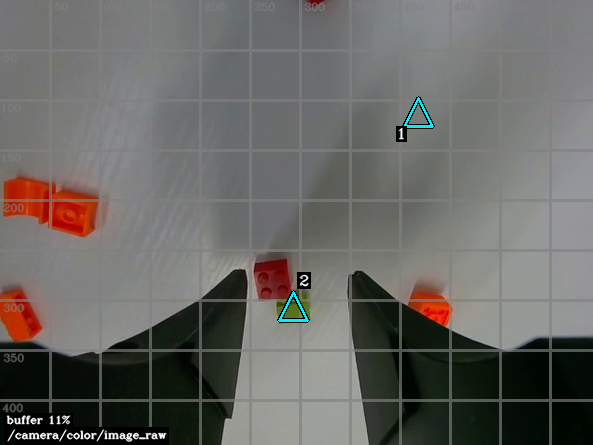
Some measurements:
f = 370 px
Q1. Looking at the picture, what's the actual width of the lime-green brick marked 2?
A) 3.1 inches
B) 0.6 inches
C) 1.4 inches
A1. B) 0.6 inches

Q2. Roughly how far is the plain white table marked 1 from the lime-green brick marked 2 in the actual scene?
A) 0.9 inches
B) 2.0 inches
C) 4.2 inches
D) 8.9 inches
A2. C) 4.2 inches

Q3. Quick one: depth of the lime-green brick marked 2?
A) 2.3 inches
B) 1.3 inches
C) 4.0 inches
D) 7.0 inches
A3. D) 7.0 inches

